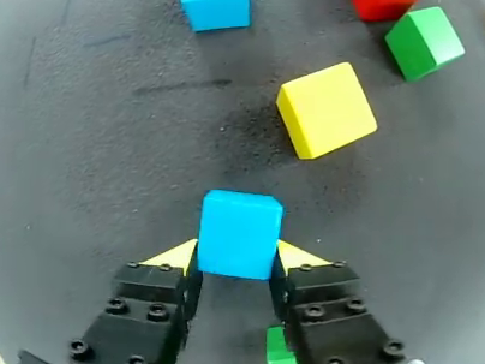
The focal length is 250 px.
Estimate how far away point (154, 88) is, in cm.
13.0
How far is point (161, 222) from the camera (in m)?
0.126
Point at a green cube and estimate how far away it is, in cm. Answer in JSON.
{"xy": [283, 360], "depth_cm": 8.6}
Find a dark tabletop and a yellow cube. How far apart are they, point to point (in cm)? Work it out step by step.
Dark tabletop: pixel (78, 154), depth ≈ 13.3 cm
Yellow cube: pixel (327, 109), depth ≈ 9.0 cm
Offset across the image ≈ 13.1 cm
Depth offset = 13.3 − 9.0 = 4.3 cm
Total distance = √(offset across the image² + depth offset²) = √(13.1² + 4.3²) = 13.8 cm
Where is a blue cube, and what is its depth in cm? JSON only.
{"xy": [240, 233], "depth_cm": 9.3}
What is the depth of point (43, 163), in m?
0.135
